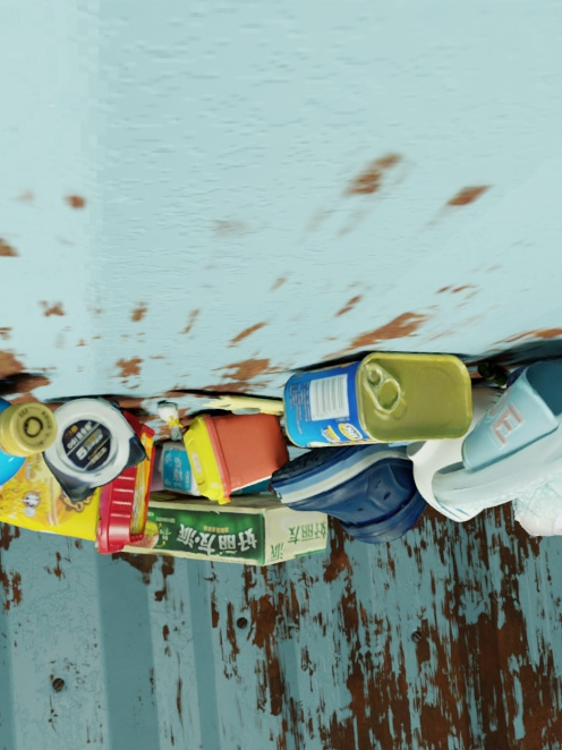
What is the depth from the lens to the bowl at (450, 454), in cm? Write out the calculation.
Edges: (479, 385), (456, 521)
Real size parallel to the image plane ≈ 11.6 cm
Size in pixels = √((479 − 456)² + (521 − 385)²) = 138 px
Focal length ≈ 1040 px
Distance from the camera = focal length × real size / size in pixels = 1040 × 11.6 / 138 = 87.4 cm
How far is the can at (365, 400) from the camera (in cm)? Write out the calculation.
Edges: (284, 405), (472, 393)
Real size parallel to the image plane ≈ 12.6 cm
Size in pixels = √((472 − 284)² + (405 − 393)²) = 188 px
Distance from the camera = focal length × real size / size in pixels = 1040 × 12.6 / 188 = 69.7 cm
